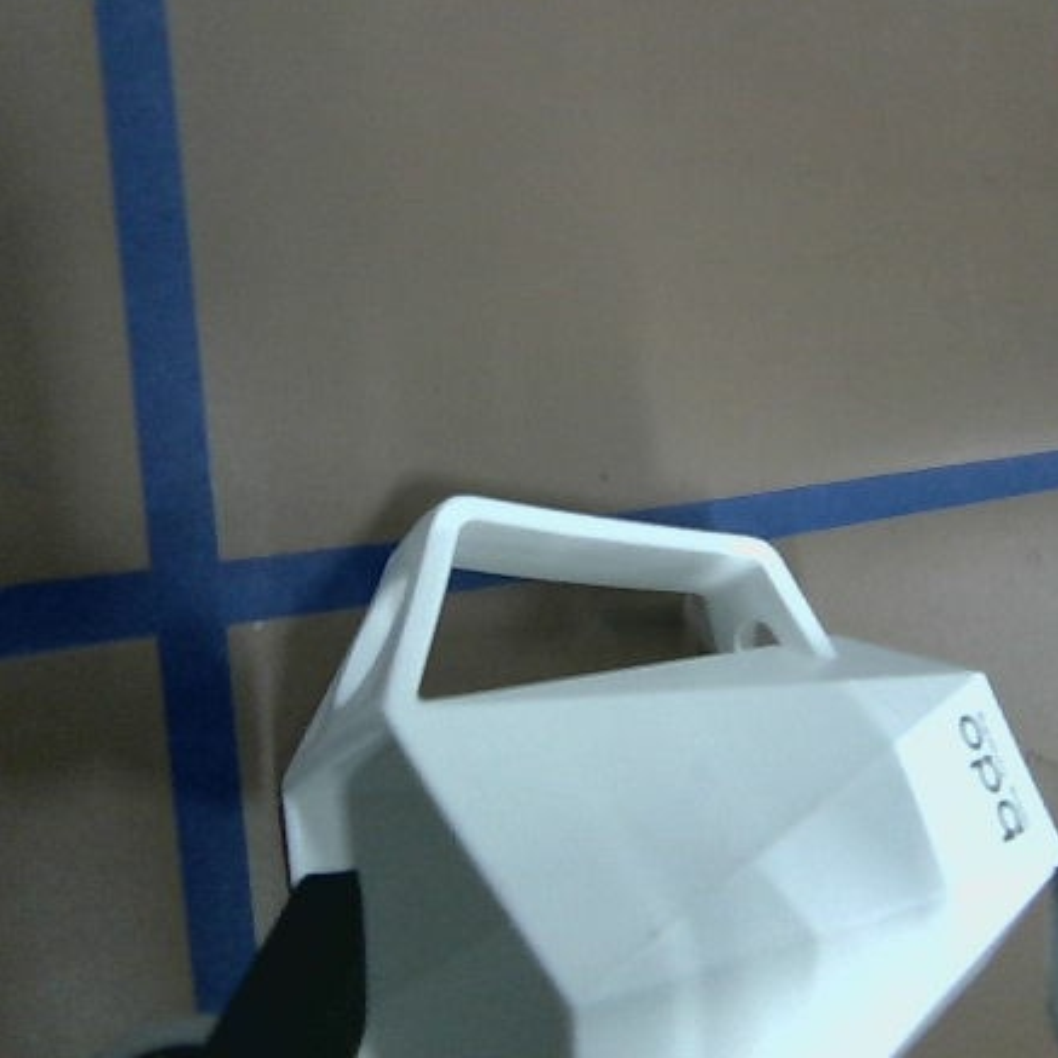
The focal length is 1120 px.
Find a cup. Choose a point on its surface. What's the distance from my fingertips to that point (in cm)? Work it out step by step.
Where the fingertips would meet: pixel (710, 883), depth: about 16.0 cm
Cup: pixel (664, 841), depth: about 13.8 cm
Forward = object depth - fingertip depth = 13.8 - 16.0 = -2.2 cm
Right of the fingertips: about -0.7 cm
Down from the fingertips: about -1.3 cm
Distance = sqrt(forward^2 + right^2 + down^2) = sqrt((-2.2)^2 + (-0.7)^2 + (-1.3)^2) = 2.6 cm
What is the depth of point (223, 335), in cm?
17.0
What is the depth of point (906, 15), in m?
0.25
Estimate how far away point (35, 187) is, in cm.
15.6
